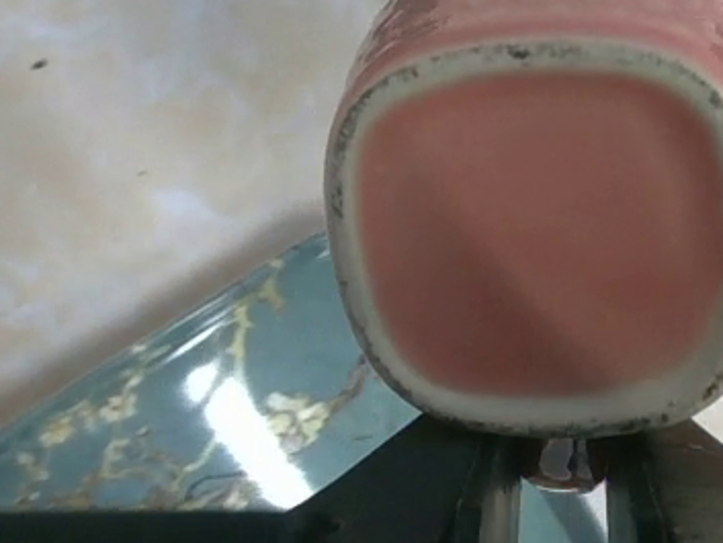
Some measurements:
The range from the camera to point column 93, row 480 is 0.322 m.
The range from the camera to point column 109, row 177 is 0.321 m.
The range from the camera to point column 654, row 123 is 0.077 m.
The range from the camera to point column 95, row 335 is 0.324 m.
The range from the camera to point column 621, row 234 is 0.082 m.
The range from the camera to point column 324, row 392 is 0.344 m.
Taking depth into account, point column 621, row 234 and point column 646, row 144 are 0.009 m apart.
